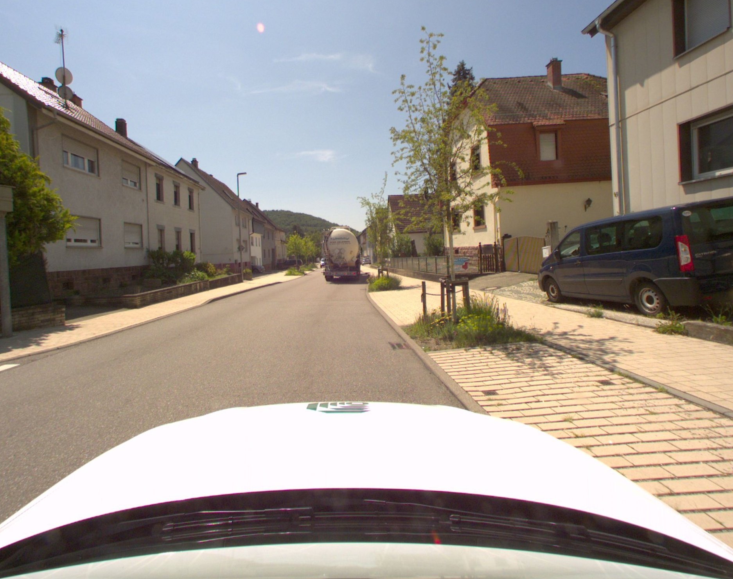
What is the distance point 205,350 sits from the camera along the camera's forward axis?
6.68 m

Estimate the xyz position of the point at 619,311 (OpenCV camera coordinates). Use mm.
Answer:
(4884, 375, 7977)

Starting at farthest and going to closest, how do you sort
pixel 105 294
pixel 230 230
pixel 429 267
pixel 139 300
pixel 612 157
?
1. pixel 230 230
2. pixel 429 267
3. pixel 105 294
4. pixel 139 300
5. pixel 612 157

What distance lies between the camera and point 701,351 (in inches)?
212

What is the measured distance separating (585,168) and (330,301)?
1349 cm

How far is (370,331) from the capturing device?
326 inches

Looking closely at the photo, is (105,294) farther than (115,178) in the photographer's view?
No

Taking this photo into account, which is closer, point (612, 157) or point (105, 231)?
point (612, 157)

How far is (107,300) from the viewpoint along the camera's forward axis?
12.7 metres

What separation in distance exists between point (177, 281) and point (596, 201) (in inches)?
834

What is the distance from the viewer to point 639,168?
10.2 metres

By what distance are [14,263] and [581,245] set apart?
503 inches

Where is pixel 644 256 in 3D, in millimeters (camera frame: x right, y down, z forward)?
(4768, -593, 7038)

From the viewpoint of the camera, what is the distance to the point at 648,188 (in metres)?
10.00

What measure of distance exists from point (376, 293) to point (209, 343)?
11130 millimetres

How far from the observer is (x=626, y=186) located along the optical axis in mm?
10662

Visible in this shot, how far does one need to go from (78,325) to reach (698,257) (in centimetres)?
1303

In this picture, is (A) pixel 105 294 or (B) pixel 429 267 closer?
(A) pixel 105 294

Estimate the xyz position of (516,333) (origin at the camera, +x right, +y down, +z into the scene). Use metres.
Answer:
(2.51, 0.72, 6.84)

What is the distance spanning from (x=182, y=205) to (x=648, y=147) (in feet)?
80.5

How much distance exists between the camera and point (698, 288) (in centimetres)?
647

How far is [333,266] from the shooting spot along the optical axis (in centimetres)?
2630

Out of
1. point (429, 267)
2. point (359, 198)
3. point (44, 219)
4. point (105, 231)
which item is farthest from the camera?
point (429, 267)
